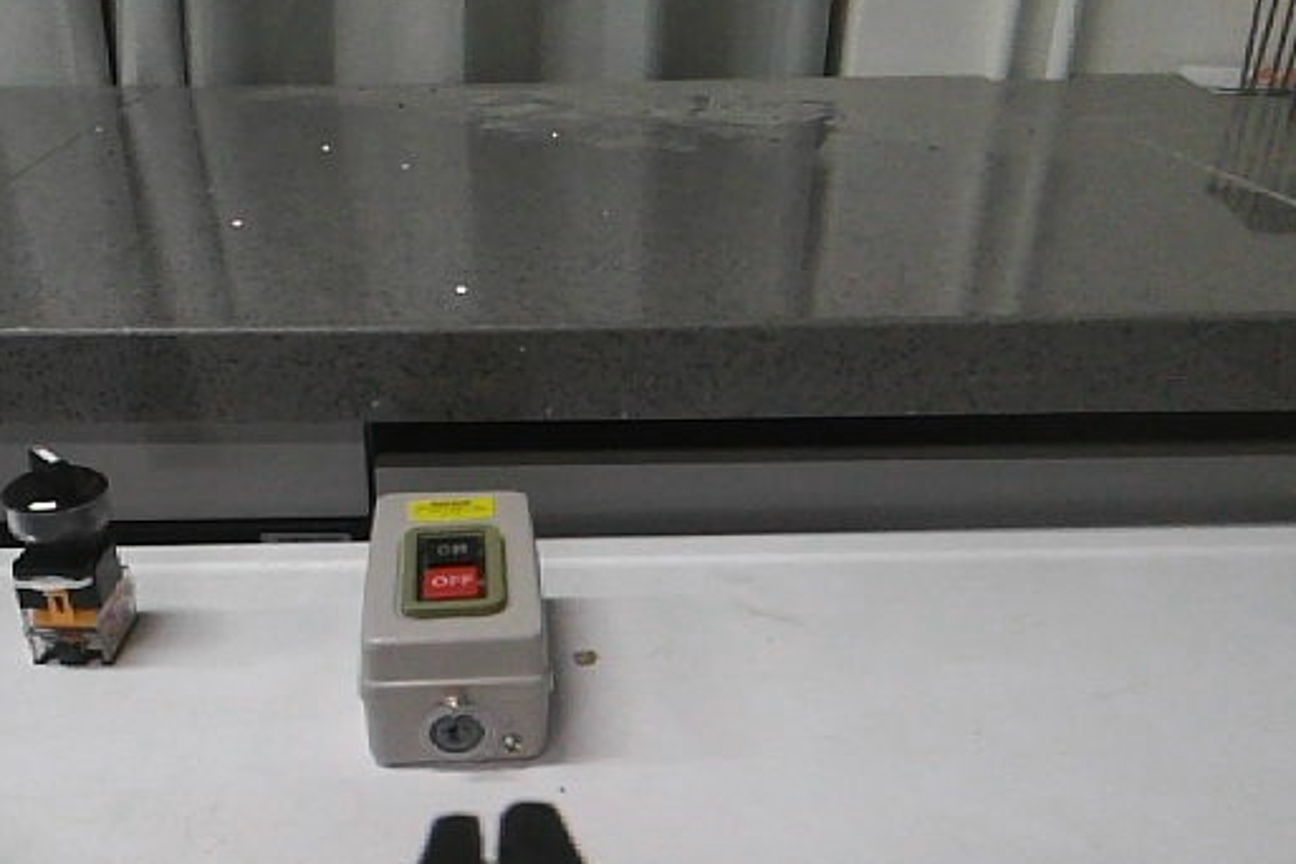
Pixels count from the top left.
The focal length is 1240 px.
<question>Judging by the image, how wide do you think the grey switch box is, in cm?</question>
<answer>Around 5.5 cm across.</answer>
